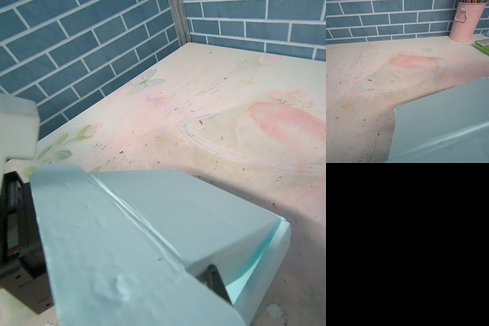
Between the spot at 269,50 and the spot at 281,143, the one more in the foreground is the spot at 281,143.
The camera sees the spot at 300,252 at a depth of 0.163 m.
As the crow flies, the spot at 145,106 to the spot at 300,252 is 0.400 m.
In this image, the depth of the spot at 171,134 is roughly 0.358 m.
